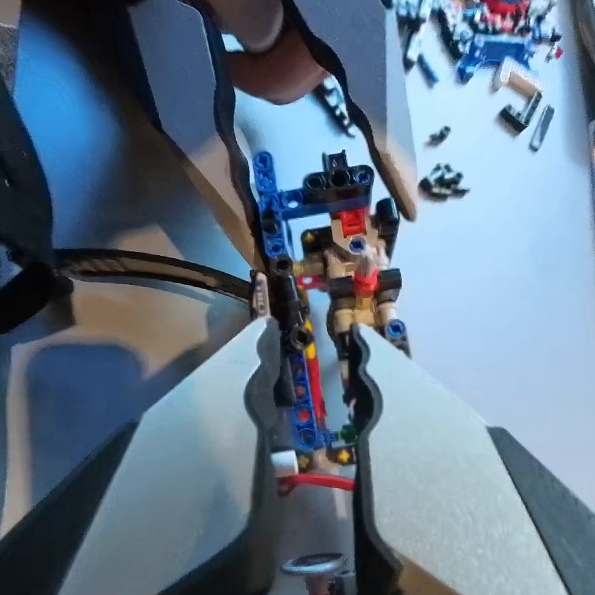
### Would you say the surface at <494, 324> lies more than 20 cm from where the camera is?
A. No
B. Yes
B. Yes

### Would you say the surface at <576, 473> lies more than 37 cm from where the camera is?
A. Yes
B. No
B. No

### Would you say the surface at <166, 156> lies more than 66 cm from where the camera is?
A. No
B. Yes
A. No

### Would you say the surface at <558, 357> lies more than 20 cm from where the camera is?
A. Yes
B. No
A. Yes

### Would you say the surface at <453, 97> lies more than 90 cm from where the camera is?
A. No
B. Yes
A. No

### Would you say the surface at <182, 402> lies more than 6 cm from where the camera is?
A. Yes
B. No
A. Yes

